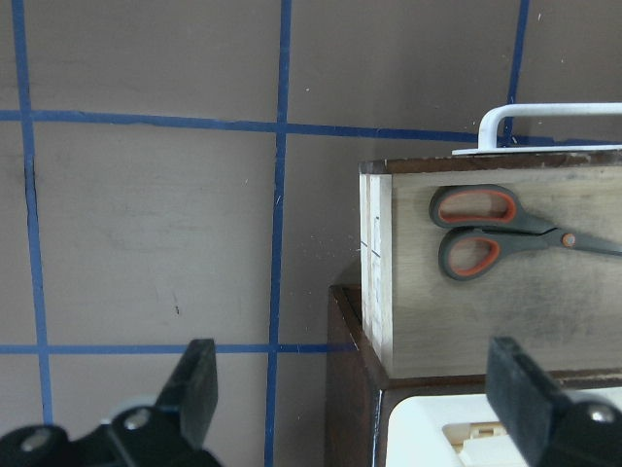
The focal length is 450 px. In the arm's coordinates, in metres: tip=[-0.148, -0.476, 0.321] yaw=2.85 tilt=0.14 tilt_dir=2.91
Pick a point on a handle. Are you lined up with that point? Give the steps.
Handle: pixel (469, 252)
Going straight down, the gripper lands at: (294, 210)
Offset right in the image ≈ 0.135 m
Offset up in the image ≈ -0.021 m
Image right, in the arm's axes = (cos(yaw), sin(yaw)) = (cos(2.85), sin(2.85)) = (-0.958, 0.287)
Image up, in the arm's axes = (-sin(yaw), cos(yaw)) = (-0.287, -0.958)
Move = offset right · image right + offset up · image up = 0.135 · (-0.958, 0.287) + (-0.021) · (-0.287, -0.958) = (-0.123, 0.059) m
New position = tip + move = (-0.148, -0.476) + (-0.123, 0.059) = (-0.271, -0.417) m
Distance to move = √((-0.123)² + 0.059²) = 0.136 m
Lined up (within 0.02 m)? 0.136 ≥ 0.02, so no
